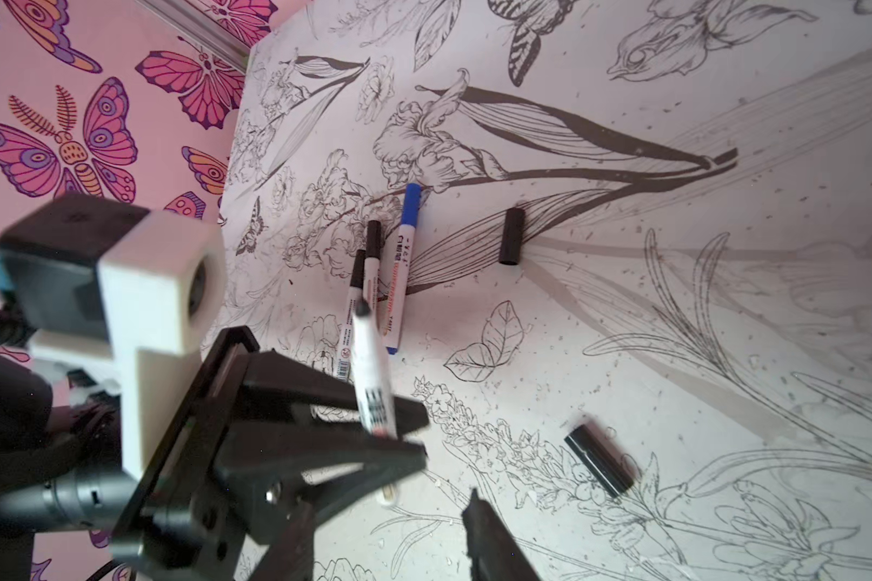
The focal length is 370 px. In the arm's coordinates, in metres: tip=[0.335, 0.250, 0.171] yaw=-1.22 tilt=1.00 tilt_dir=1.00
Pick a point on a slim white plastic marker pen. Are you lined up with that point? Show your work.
Slim white plastic marker pen: pixel (404, 244)
Where the gripper would land if lowered vertically: (576, 467)
Offset right in the picture ≈ -0.107 m
Offset up in the picture ≈ 0.158 m
Picture right, in the arm's axes = (cos(yaw), sin(yaw)) = (cos(-1.22), sin(-1.22)) = (0.344, -0.939)
Picture up, in the arm's axes = (-sin(yaw), cos(yaw)) = (0.939, 0.344)
Move = offset right × picture right + offset up × picture up = -0.107 × (0.344, -0.939) + 0.158 × (0.939, 0.344) = (0.112, 0.155) m
Goal = tip + move = (0.335, 0.250) + (0.112, 0.155) = (0.447, 0.405) m
Length of the move = √(0.112² + 0.155²) = 0.191 m
Lined up (within 0.02 m)? 0.191 ≥ 0.02, so no
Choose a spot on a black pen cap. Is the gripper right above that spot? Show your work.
Black pen cap: pixel (515, 214)
Where the gripper would land if lowered vertically: (576, 467)
Offset right in the picture ≈ -0.013 m
Offset up in the picture ≈ 0.148 m
Picture right, in the arm's axes = (cos(yaw), sin(yaw)) = (cos(-1.22), sin(-1.22)) = (0.344, -0.939)
Picture up, in the arm's axes = (-sin(yaw), cos(yaw)) = (0.939, 0.344)
Move = offset right × picture right + offset up × picture up = -0.013 × (0.344, -0.939) + 0.148 × (0.939, 0.344) = (0.134, 0.063) m
Goal = tip + move = (0.335, 0.250) + (0.134, 0.063) = (0.469, 0.313) m
Length of the move = √(0.134² + 0.063²) = 0.148 m
Lined up (within 0.02 m)? 0.148 ≥ 0.02, so no
